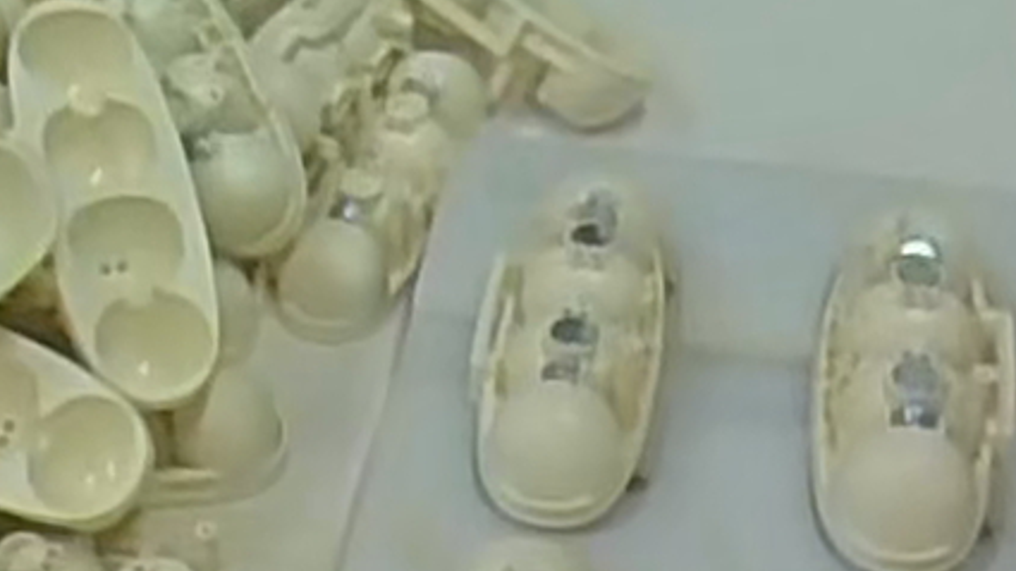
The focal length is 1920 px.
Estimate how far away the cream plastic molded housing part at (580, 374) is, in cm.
27.3
